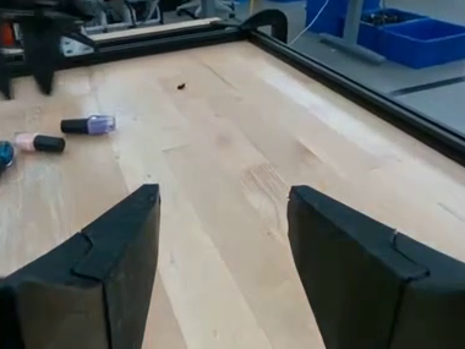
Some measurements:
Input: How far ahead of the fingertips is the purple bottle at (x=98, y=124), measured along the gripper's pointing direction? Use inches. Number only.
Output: 13.0
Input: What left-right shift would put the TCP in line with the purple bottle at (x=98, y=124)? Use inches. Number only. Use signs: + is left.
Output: 4.3
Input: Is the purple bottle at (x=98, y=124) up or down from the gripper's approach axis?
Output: down
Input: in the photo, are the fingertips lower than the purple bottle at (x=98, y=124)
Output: yes
